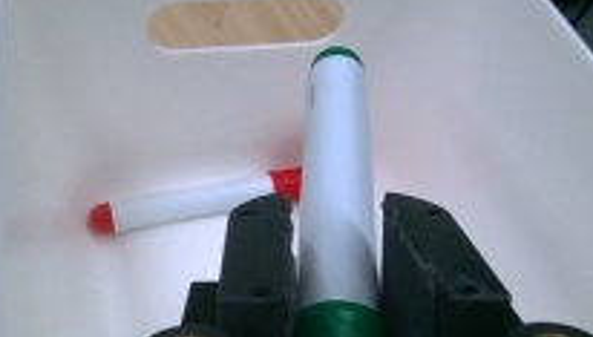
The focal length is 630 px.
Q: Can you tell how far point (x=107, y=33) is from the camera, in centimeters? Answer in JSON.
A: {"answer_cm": 23.6}
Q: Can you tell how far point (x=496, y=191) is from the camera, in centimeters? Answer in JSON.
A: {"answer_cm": 25.6}
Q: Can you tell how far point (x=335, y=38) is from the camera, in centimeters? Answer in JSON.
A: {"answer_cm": 27.5}
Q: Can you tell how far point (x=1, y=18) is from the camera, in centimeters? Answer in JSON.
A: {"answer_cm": 17.4}
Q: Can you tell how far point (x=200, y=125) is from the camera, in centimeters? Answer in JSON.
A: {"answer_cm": 29.2}
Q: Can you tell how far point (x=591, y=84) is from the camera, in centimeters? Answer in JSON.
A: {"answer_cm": 20.3}
